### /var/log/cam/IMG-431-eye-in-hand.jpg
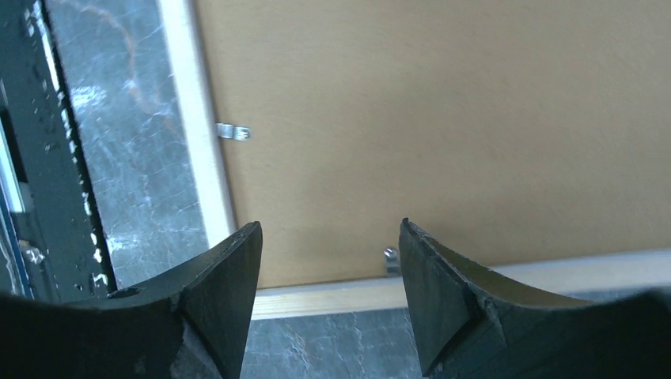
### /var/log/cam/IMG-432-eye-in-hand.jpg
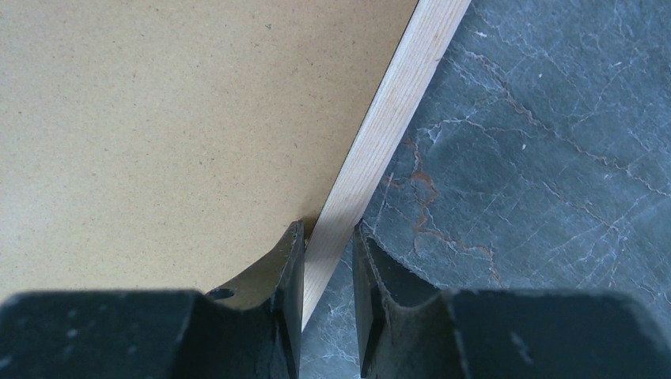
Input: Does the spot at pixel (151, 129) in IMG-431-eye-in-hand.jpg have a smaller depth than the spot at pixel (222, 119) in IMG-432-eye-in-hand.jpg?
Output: no
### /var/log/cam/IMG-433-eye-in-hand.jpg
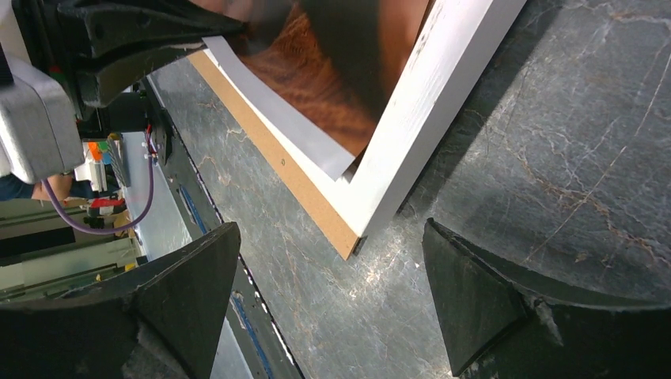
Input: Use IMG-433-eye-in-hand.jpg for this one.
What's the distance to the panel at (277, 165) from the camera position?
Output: approximately 0.265 m
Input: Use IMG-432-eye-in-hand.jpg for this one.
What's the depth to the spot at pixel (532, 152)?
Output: approximately 0.147 m
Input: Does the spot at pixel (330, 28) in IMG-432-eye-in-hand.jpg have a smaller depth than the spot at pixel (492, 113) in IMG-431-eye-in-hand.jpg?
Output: yes
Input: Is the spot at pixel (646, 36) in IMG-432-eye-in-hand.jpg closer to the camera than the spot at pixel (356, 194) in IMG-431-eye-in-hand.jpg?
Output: yes
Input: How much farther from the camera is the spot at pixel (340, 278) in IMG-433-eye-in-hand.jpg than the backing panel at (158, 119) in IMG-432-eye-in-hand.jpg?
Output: 0.094 m
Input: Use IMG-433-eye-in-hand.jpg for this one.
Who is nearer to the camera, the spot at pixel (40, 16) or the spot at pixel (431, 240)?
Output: the spot at pixel (431, 240)
